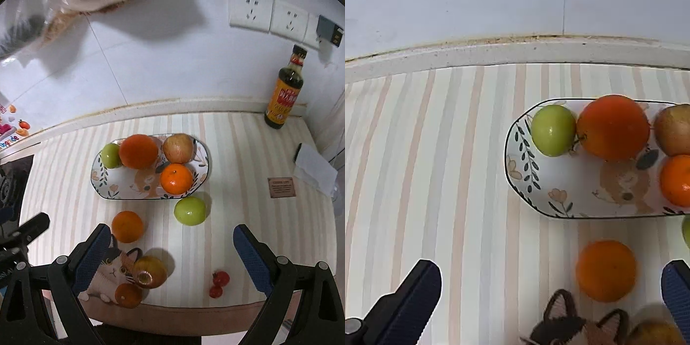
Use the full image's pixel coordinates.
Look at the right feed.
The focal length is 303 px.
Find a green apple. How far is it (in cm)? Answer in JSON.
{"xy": [554, 130], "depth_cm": 32.0}
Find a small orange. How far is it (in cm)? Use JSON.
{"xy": [685, 179], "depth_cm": 29.8}
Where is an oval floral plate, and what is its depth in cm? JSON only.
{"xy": [548, 196], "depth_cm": 33.6}
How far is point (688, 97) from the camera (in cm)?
40.6
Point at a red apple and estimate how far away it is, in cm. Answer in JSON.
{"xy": [679, 129], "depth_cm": 31.5}
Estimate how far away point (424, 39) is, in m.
0.38
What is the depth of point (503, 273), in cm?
31.2
